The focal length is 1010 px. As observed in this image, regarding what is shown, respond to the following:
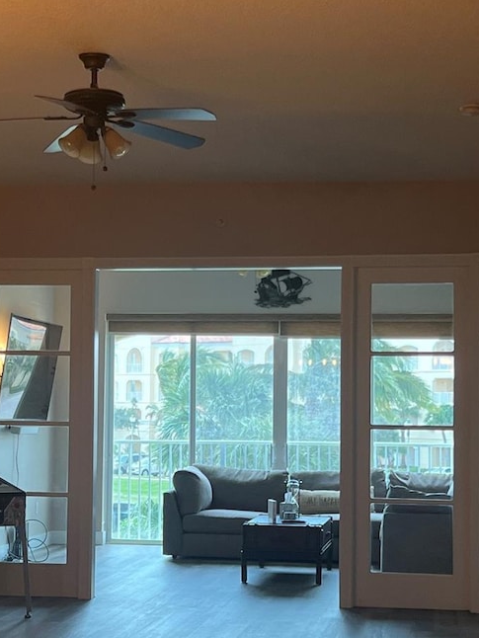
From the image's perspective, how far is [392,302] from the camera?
6673 mm

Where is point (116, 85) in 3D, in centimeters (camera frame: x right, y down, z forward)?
(-58, -110, 477)

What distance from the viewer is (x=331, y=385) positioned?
32.4 feet

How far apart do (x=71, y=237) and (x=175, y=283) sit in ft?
10.1

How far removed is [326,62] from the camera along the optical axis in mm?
4429

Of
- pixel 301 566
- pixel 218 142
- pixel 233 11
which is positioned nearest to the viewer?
pixel 233 11

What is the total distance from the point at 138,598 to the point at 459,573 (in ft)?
7.17

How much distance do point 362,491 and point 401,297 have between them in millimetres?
1296

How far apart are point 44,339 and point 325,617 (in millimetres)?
2655

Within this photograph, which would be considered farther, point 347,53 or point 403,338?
point 403,338

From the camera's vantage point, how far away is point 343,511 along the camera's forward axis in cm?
667

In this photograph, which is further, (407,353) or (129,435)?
(129,435)

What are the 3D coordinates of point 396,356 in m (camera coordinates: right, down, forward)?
(1.04, 0.25, 6.75)

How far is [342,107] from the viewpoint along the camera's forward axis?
199 inches

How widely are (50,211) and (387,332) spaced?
96.3 inches

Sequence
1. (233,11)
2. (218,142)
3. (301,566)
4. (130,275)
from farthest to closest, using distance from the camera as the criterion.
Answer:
1. (130,275)
2. (301,566)
3. (218,142)
4. (233,11)

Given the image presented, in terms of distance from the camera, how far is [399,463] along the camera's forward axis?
6695 mm

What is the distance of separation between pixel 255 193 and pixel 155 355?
11.9 feet

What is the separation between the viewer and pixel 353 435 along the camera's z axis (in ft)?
22.0

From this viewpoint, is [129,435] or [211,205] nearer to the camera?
[211,205]

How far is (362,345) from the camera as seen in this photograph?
22.2 feet

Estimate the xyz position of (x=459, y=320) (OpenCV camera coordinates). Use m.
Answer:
(1.45, 0.01, 6.70)

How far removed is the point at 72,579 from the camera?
6.85m
